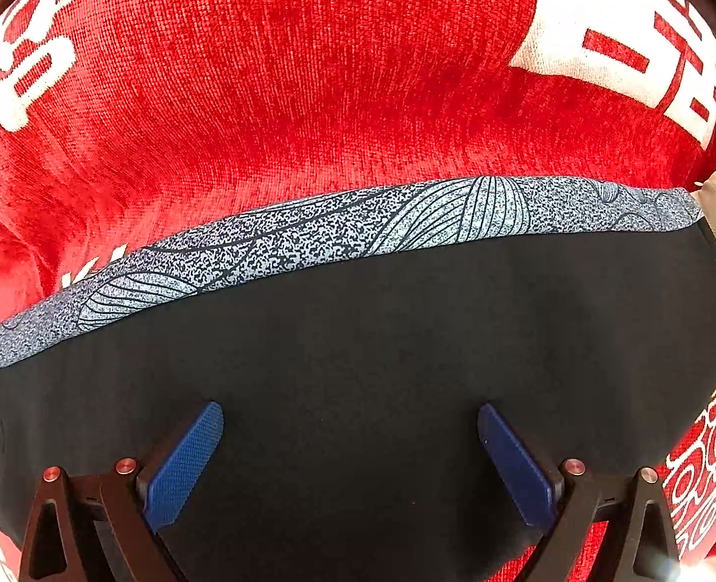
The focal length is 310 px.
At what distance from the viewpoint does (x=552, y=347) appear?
0.121 m

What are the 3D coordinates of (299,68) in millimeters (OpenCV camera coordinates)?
(-25, -103, 112)

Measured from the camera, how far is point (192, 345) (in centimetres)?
13.1

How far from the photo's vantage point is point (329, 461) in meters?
0.109

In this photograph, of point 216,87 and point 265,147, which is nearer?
point 216,87

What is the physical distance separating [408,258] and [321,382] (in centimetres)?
6.8

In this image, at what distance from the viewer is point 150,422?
0.115m

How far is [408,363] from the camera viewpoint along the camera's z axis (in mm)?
123

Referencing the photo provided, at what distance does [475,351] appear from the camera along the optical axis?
0.123 metres

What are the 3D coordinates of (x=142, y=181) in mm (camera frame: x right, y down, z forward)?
(-136, -73, 152)

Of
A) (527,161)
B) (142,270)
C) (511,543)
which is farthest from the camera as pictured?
(527,161)

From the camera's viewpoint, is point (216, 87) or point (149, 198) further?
point (149, 198)

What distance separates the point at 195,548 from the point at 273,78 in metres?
0.220

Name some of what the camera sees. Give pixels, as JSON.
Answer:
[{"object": "speckled grey-and-white patterned waistband", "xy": [356, 232]}]

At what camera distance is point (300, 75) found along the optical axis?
0.116 metres

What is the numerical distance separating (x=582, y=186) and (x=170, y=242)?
0.697 ft

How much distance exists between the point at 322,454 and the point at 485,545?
81mm

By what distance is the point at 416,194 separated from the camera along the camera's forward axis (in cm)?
12.4
